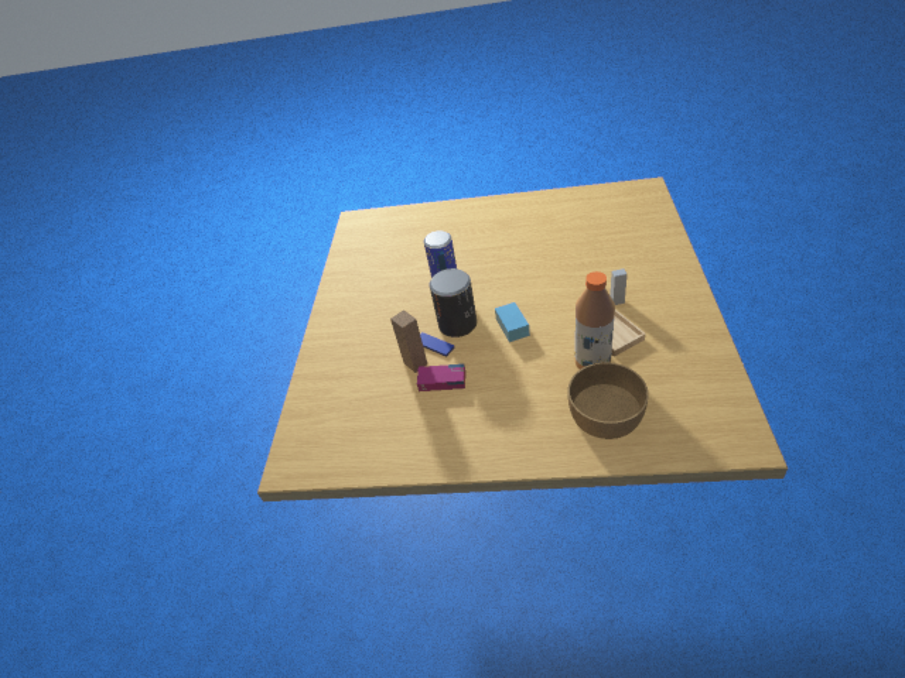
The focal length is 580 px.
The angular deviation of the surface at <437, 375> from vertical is 89 degrees.
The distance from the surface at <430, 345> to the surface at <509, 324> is 14.9 centimetres.
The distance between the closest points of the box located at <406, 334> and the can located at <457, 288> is 6.5 centimetres.
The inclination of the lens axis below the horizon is 45 degrees.
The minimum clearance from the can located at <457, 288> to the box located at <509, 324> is 3.5 centimetres.
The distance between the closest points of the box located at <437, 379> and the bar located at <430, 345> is 3.7 centimetres.
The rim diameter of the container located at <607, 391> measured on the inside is 11.2 centimetres.
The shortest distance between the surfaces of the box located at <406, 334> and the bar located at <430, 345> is 2.2 centimetres.
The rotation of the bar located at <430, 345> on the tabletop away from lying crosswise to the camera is 35 degrees.
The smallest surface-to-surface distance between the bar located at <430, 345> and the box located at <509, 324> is 9.4 centimetres.
